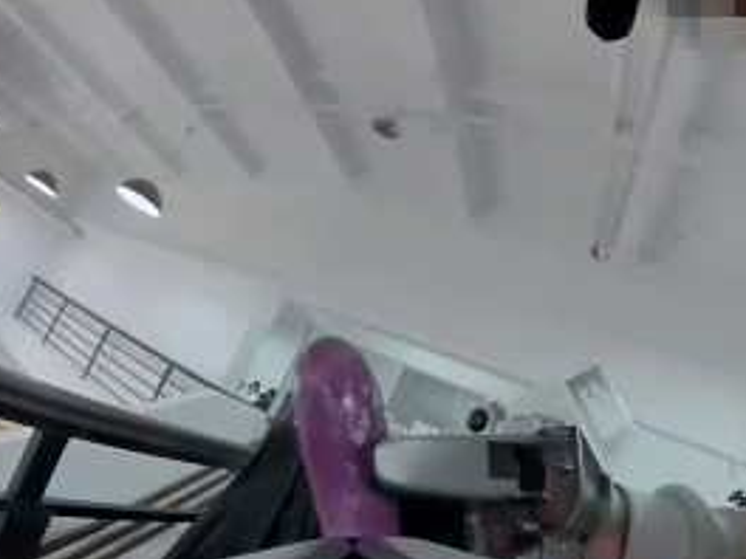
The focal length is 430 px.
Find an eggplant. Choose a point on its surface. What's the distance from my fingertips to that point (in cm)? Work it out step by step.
Where the fingertips would meet: pixel (384, 526), depth: about 11.0 cm
Eggplant: pixel (340, 433), depth: about 19.4 cm
Ahead = object depth - fingertip depth = 19.4 - 11.0 = 8.4 cm
Right of the fingertips: about -1.5 cm
Down from the fingertips: about -0.5 cm
Straight-line distance = sqrt(ahead^2 + right^2 + down^2) = sqrt(8.4^2 + (-1.5)^2 + (-0.5)^2) = 8.5 cm
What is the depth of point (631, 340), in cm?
313.1
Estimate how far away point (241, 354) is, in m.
4.731
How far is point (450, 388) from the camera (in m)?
5.147
